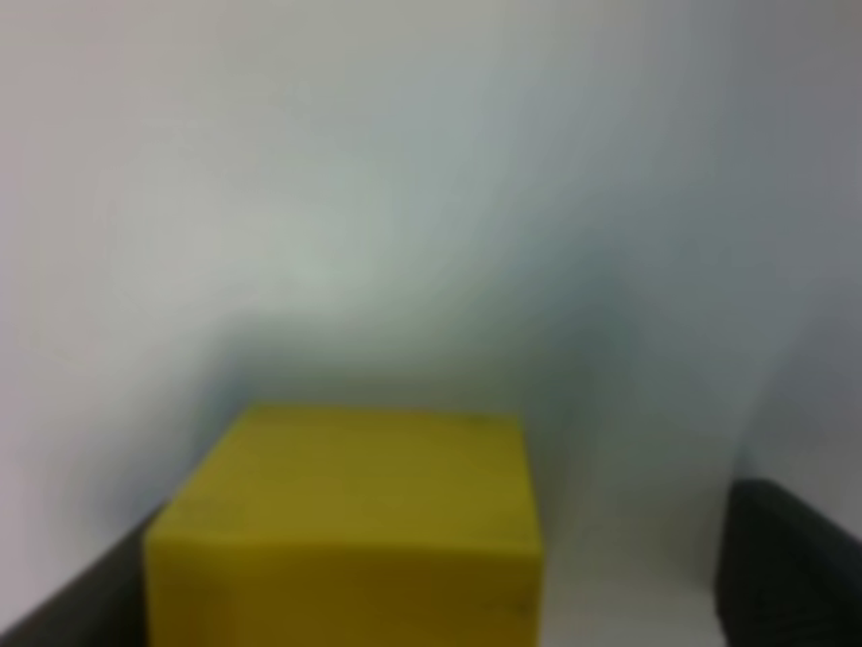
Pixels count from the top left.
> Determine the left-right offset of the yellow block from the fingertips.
Left 1.4 cm.
